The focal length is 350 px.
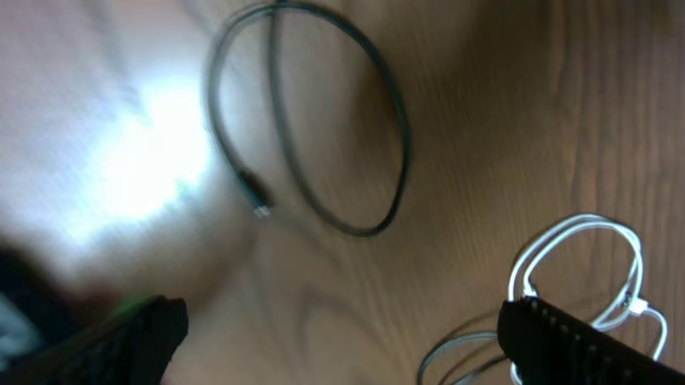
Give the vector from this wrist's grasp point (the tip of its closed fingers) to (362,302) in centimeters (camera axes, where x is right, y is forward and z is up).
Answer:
(1.5, 18.7, -5.5)

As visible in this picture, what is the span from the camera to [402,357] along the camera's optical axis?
31.1 centimetres

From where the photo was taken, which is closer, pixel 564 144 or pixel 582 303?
pixel 564 144

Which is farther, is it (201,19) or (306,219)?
(306,219)

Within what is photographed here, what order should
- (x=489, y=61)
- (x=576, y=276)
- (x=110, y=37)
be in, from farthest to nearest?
(x=576, y=276)
(x=489, y=61)
(x=110, y=37)

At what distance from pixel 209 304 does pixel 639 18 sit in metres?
0.354

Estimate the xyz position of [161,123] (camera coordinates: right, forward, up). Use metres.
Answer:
(-0.114, 0.213, 0.043)

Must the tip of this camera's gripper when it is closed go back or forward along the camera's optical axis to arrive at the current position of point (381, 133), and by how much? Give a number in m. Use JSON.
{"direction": "forward", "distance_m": 0.134}

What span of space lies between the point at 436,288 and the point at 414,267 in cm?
2.9

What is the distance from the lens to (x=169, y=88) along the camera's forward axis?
20.6 centimetres

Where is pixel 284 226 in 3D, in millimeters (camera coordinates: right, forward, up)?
(-44, 249, -23)

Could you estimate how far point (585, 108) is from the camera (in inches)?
9.29

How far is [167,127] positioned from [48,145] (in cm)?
7.4

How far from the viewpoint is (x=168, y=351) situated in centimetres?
8.5

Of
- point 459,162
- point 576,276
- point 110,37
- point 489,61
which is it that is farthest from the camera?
point 576,276

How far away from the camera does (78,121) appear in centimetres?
20.8

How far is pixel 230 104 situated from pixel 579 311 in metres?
0.338

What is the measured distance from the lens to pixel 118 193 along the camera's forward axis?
0.228 meters

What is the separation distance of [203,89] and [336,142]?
0.087m

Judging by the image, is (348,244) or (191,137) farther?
(348,244)

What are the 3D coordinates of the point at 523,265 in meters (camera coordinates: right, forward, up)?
(0.146, 0.283, -0.059)

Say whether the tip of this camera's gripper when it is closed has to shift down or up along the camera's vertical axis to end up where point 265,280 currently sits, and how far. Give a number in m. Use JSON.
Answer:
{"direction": "down", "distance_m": 0.033}

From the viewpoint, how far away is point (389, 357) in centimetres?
31.0

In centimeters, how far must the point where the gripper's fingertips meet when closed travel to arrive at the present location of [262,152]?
15.4

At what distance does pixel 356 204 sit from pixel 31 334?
24.0 cm

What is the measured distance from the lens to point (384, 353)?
0.307m

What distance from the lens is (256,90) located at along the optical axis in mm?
211
